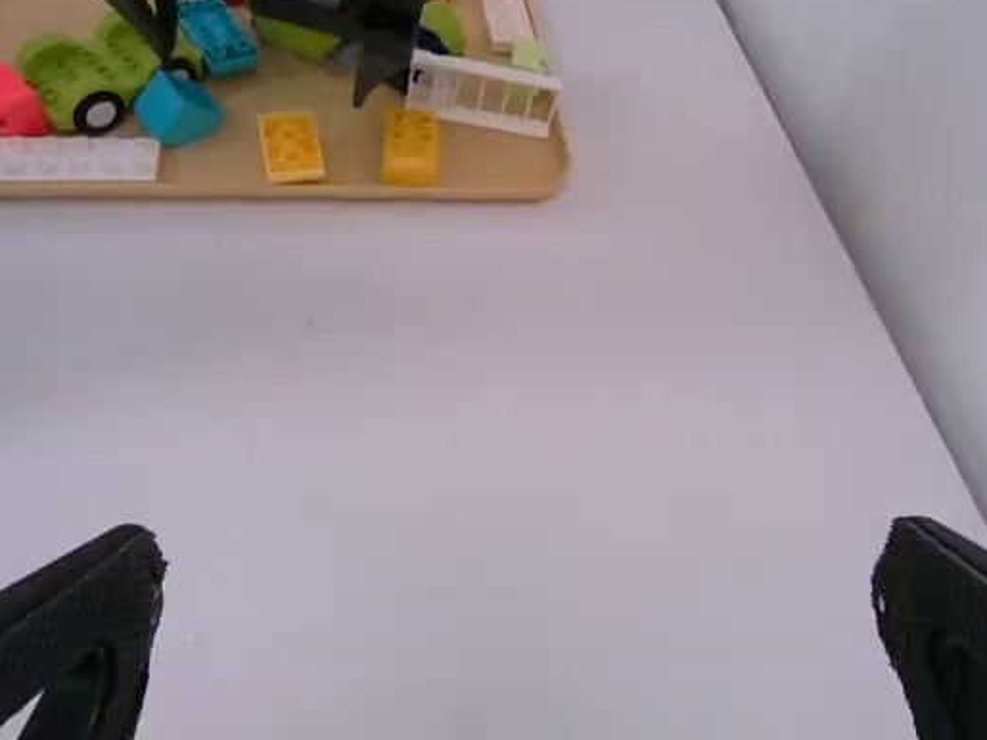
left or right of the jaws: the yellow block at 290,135 left
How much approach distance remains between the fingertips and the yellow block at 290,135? 14.3 inches
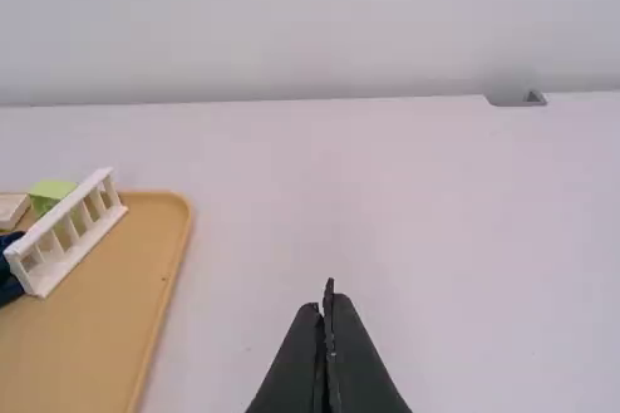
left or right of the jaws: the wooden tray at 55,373 left
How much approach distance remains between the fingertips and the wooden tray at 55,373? 4.8 inches
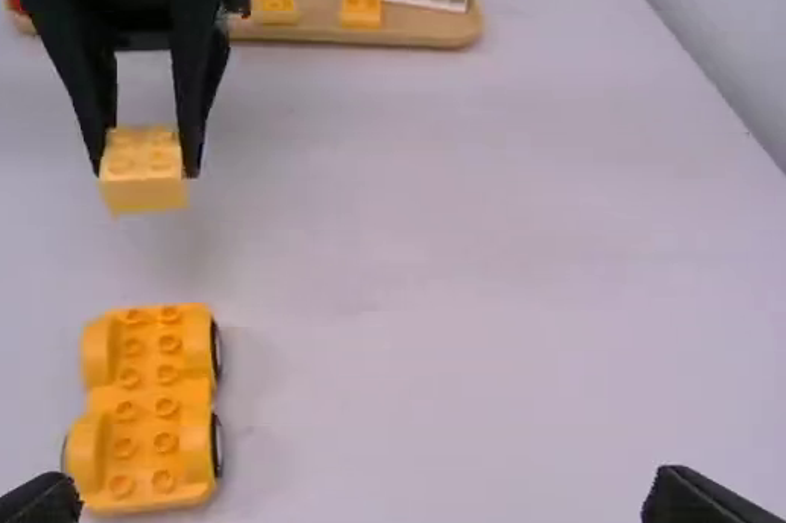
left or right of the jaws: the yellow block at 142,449 left
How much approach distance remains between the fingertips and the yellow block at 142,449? 4.7 inches
